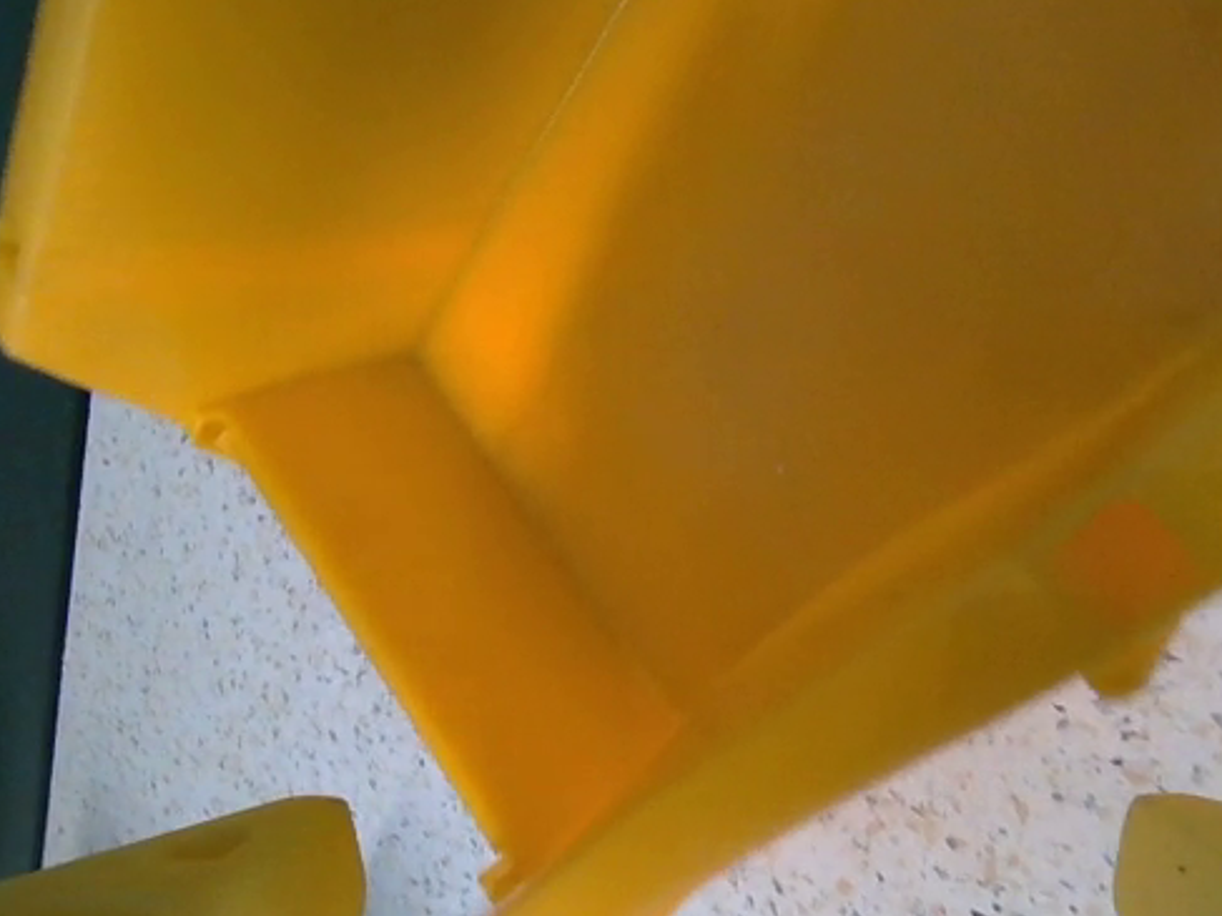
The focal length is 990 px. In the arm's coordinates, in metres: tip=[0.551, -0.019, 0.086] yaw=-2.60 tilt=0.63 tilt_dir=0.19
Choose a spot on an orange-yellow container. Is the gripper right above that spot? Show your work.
Orange-yellow container: pixel (759, 312)
Where the gripper would land: (764, 819)
Offset right in the picture: about -0.041 m
Offset up in the picture: about 0.043 m
Picture right, in the arm's axes = (cos(yaw), sin(yaw)) = (cos(-2.60), sin(-2.60)) = (-0.857, -0.516)
Picture up, in the arm's axes = (-sin(yaw), cos(yaw)) = (0.516, -0.857)
Move = offset right * picture right + offset up * picture up = -0.041 * (-0.857, -0.516) + 0.043 * (0.516, -0.857) = (0.057, -0.016) m
Target = tip + move = (0.551, -0.019) + (0.057, -0.016) = (0.608, -0.035) m
Length of the move = sqrt(0.057^2 + (-0.016)^2) = 0.059 m
Lined up (within 0.02 m)? 0.059 >= 0.02, so no
